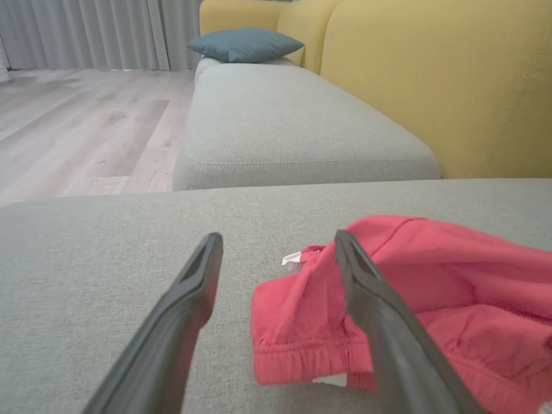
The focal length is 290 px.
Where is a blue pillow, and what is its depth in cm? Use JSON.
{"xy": [250, 45], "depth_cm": 144.7}
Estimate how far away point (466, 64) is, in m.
0.59
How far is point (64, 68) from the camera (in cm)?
306.4
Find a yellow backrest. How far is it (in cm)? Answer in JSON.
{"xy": [503, 71], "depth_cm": 51.0}
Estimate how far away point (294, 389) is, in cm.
16.5
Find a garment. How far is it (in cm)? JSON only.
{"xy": [537, 321], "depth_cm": 12.3}
